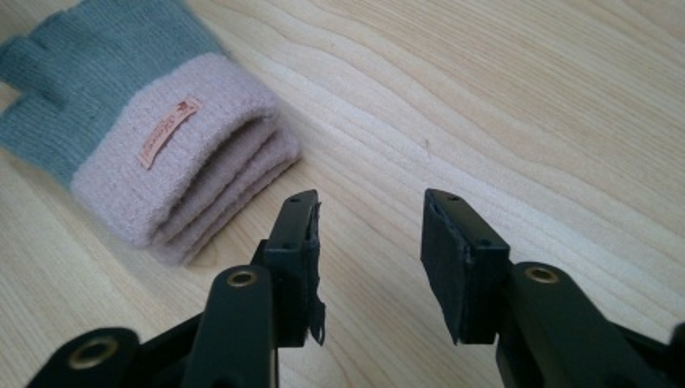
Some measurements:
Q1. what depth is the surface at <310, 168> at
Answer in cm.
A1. 16 cm

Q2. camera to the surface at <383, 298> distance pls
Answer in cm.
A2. 14 cm

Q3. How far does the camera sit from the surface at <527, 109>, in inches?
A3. 6 in

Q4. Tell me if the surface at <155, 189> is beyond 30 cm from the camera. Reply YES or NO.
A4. NO

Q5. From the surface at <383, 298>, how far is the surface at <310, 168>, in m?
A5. 0.07 m

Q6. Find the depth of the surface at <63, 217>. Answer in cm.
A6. 17 cm

